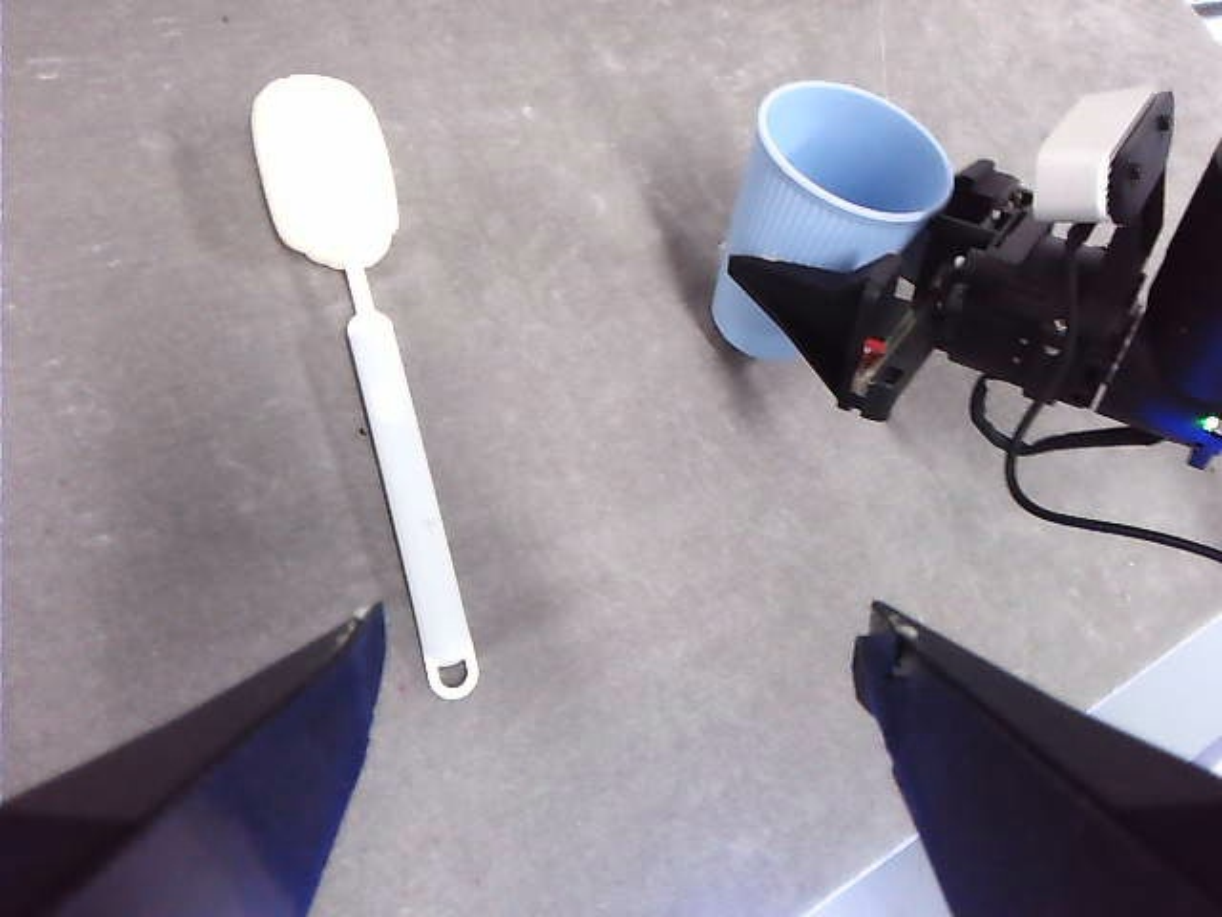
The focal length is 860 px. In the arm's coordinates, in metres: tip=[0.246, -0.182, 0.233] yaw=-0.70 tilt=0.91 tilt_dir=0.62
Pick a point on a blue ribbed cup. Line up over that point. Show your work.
Blue ribbed cup: pixel (846, 176)
Where the gripper would land: (442, 821)
Error right in the image ≈ 0.147 m
Error up in the image ≈ 0.272 m
Image right, in the arm's axes = (cos(yaw), sin(yaw)) = (cos(-0.70), sin(-0.70)) = (0.765, -0.644)
Image up, in the arm's axes = (-sin(yaw), cos(yaw)) = (0.644, 0.765)
Move = error right × image right + error up × image up = 0.147 × (0.765, -0.644) + 0.272 × (0.644, 0.765) = (0.288, 0.113) m
Goal = tip + move = (0.246, -0.182) + (0.288, 0.113) = (0.534, -0.069) m
Length of the move = √(0.288² + 0.113²) = 0.309 m
Lined up already (within 0.02 m)? 0.309 ≥ 0.02, so no
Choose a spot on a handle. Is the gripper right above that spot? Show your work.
Handle: pixel (417, 524)
Where the gripper would land: (442, 821)
Error right in the image ≈ -0.023 m
Error up in the image ≈ 0.106 m
Image right, in the arm's axes = (cos(yaw), sin(yaw)) = (cos(-0.70), sin(-0.70)) = (0.765, -0.644)
Image up, in the arm's axes = (-sin(yaw), cos(yaw)) = (0.644, 0.765)
Move = error right × image right + error up × image up = -0.023 × (0.765, -0.644) + 0.106 × (0.644, 0.765) = (0.051, 0.096) m
Goal = tip + move = (0.246, -0.182) + (0.051, 0.096) = (0.297, -0.086) m
Length of the move = √(0.051² + 0.096²) = 0.109 m
Lined up (within 0.02 m)? 0.109 ≥ 0.02, so no
